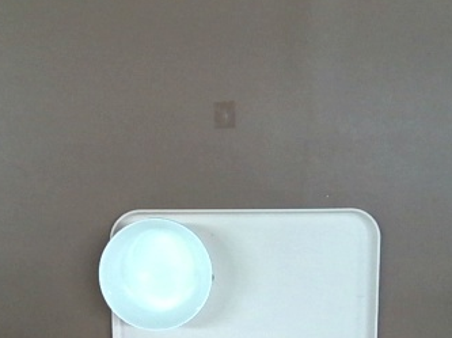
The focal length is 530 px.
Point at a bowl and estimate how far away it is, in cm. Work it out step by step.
Location: (156, 268)
Edges: (99, 274), (212, 274)
Size in the image = 212 - 99 = 113 px
Actual size ≈ 12.0 cm
Depth = focal length × actual size / size in the image = 530 × 12.0 / 113 = 56.3 cm
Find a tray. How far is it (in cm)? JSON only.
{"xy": [287, 326], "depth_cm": 61.1}
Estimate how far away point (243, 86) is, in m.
0.58
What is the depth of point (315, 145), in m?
0.59
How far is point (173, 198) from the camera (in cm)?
59.8
